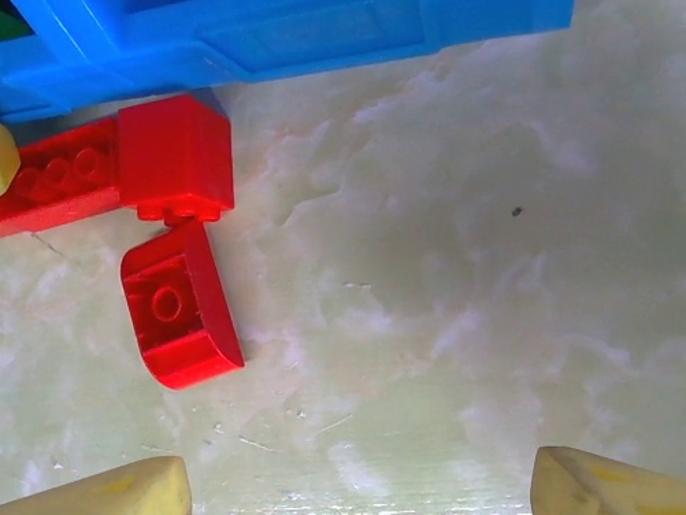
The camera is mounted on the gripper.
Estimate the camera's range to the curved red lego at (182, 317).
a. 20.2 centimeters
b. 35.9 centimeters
a
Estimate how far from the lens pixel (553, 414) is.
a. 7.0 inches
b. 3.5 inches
a
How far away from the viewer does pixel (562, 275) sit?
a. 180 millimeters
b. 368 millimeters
a
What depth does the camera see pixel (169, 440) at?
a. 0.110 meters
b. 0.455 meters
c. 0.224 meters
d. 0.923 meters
c
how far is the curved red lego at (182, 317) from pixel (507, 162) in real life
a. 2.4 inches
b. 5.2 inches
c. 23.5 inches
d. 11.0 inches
b
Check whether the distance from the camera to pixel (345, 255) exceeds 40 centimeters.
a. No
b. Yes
a
